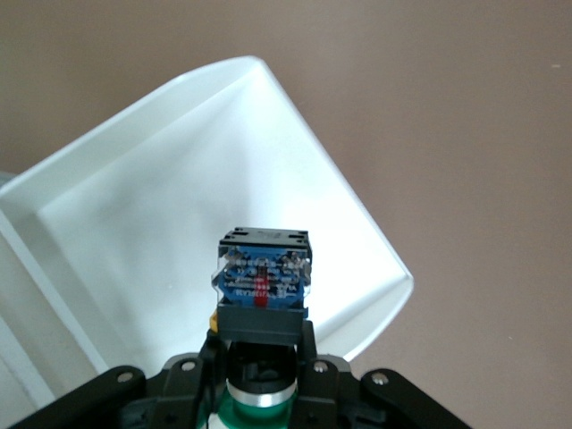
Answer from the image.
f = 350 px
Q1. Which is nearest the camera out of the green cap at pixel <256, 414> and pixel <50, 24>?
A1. the green cap at pixel <256, 414>

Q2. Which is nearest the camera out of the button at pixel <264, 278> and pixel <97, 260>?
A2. the button at pixel <264, 278>

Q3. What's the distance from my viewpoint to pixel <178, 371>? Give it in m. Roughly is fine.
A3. 0.12 m

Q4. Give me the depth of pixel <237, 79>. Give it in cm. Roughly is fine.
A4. 34 cm

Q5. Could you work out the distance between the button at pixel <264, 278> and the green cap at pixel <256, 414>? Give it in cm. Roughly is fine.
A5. 5 cm

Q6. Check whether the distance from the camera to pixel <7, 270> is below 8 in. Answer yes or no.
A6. no

